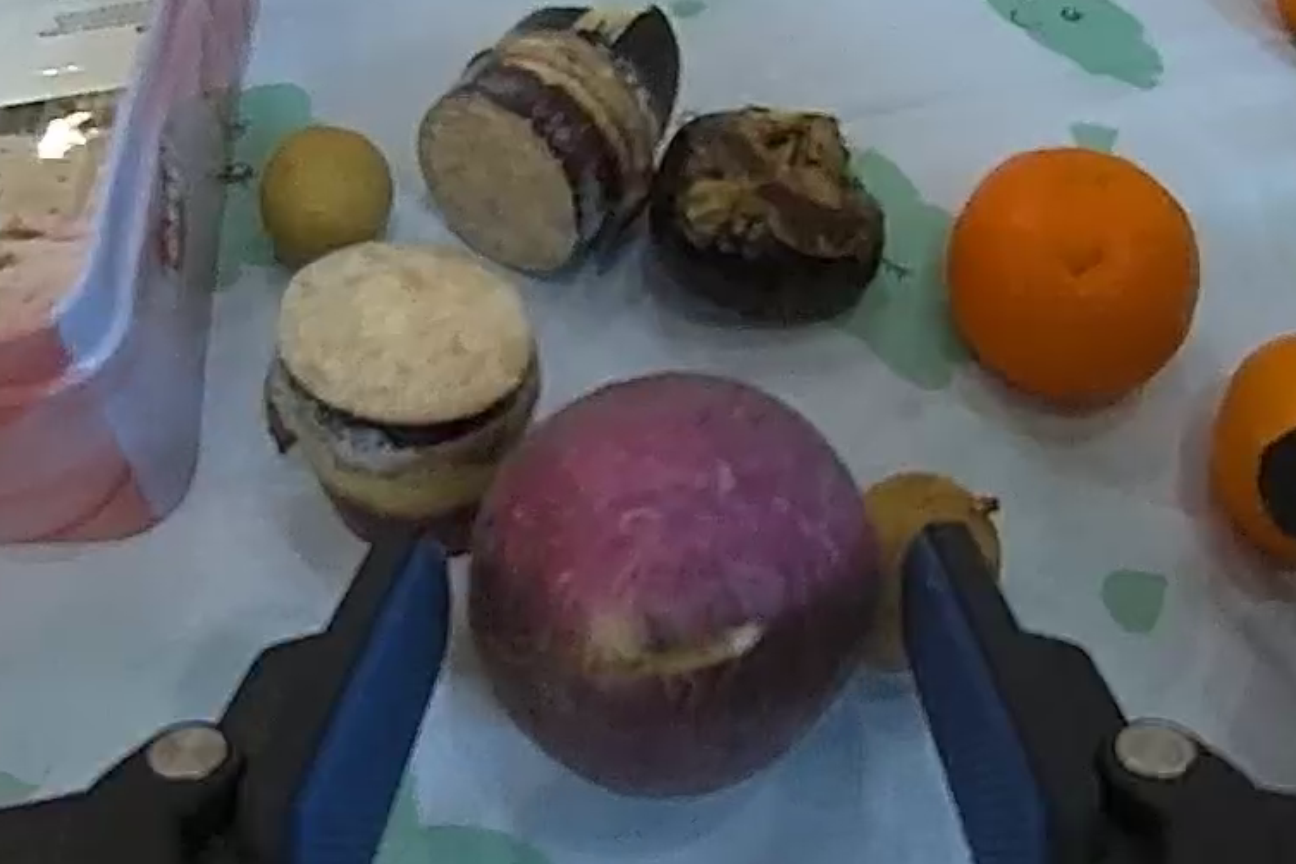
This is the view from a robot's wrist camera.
Input: False or true: from the camera, it is false that the purple turnip is left of the orange at (1071, 265)?
Output: false
Input: For a viewer looking at a mirror reflection of this photo, which item sits on the right-hand side, the purple turnip or the orange at (1071, 265)?
Output: the purple turnip
